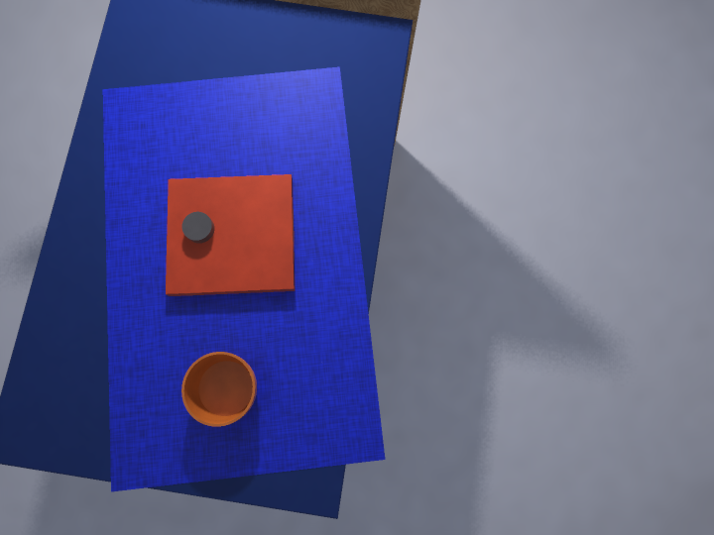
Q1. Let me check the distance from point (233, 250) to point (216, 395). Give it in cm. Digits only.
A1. 21.5

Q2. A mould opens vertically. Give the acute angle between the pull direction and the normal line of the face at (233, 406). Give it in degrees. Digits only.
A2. 1

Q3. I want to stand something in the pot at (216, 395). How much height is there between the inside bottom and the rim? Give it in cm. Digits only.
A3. 4.7

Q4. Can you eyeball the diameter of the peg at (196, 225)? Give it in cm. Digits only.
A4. 4.4

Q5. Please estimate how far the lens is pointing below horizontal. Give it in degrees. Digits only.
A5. 78

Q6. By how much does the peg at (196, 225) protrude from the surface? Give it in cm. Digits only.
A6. 1.7

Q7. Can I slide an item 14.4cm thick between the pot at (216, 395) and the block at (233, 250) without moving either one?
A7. No.

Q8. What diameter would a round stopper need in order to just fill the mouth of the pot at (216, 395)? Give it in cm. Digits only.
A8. 9.4

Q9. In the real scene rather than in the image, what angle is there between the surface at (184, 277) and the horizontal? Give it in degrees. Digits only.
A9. 0

